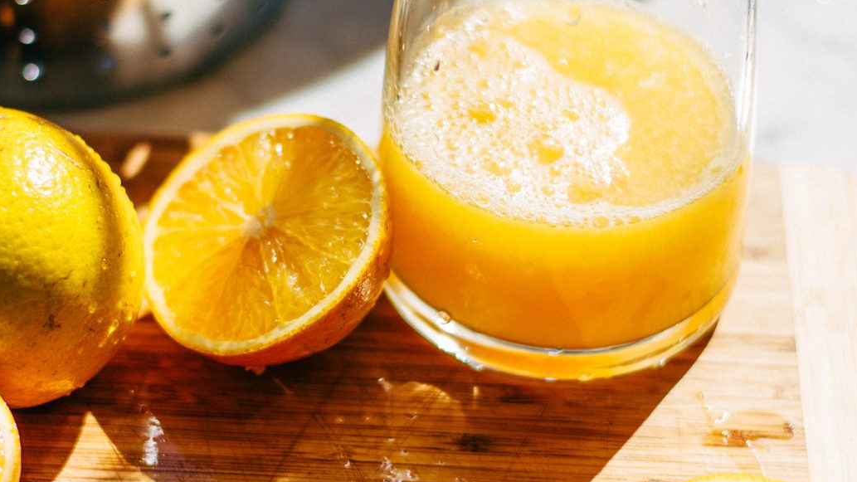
Input: Give me the direct distance from the orange juice in carafe located at (x=564, y=176) to the surface at (x=7, y=272).
Output: 0.139 m.
Input: Tell me how far into the scene the orange juice in carafe sits, measured from the camera.
Output: 0.528 m.
Input: Distance from camera to the surface at (x=188, y=287): does it exceed 1 m? Write 1 for yes and 0 for no.
Output: 0
Input: Find the distance between the surface at (x=7, y=272) and the camera.
Output: 0.509 m.
